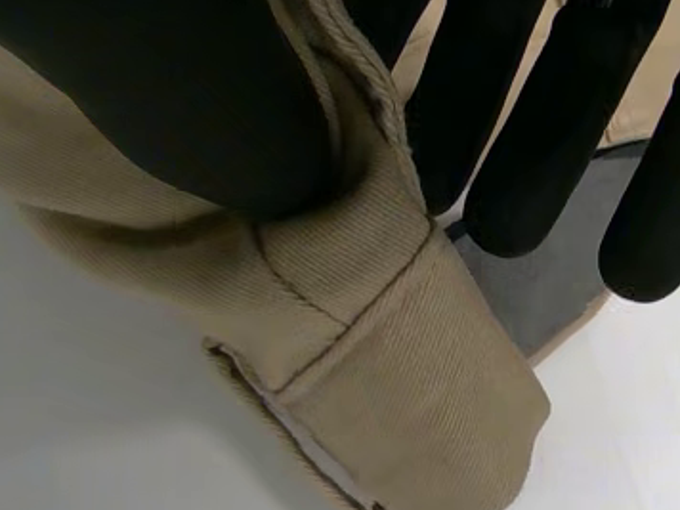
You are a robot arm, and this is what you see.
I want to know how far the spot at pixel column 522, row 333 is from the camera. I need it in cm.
21.5

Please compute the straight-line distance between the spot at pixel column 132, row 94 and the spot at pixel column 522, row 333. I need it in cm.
16.3

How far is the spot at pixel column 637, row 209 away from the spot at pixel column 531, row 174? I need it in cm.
2.0

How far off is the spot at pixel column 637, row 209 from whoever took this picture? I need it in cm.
12.7

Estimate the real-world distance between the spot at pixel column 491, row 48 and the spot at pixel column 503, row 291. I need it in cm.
9.5

